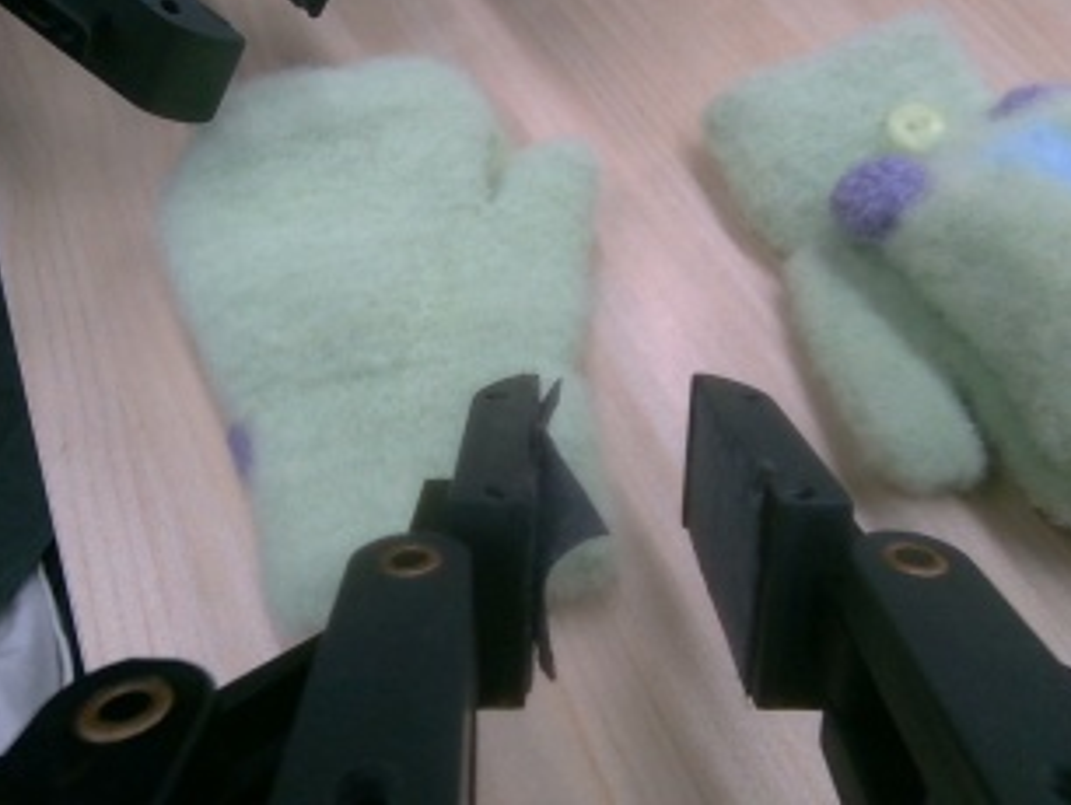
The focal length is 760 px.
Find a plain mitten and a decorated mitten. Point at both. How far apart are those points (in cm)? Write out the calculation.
Plain mitten: at (365, 264), depth ≈ 13.8 cm
Decorated mitten: at (1065, 264), depth ≈ 11.3 cm
Gap across the image ≈ 11.1 cm
Depth gap = 13.8 - 11.3 = 2.5 cm
Total distance = sqrt(gap across the image^2 + depth gap^2) = sqrt(11.1^2 + 2.5^2) = 11.4 cm
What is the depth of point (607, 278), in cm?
15.6
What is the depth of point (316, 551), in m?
0.114
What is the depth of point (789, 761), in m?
0.116
